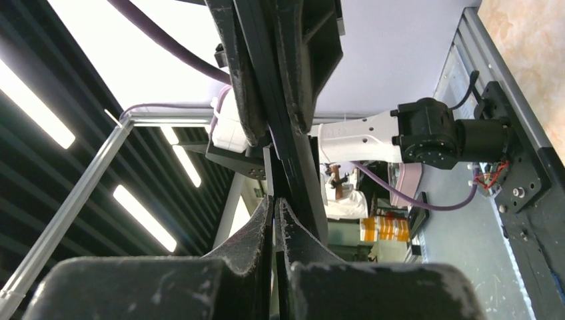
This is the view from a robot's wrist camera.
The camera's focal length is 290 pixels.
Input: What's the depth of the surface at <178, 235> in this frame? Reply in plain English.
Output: That's 3.33 meters.
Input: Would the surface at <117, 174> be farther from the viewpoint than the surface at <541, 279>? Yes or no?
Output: Yes.
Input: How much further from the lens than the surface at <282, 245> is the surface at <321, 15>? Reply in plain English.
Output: by 0.05 meters
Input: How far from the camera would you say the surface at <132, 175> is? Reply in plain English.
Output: Looks like 2.62 meters.
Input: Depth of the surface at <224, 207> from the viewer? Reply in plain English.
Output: Estimated at 4.18 meters.
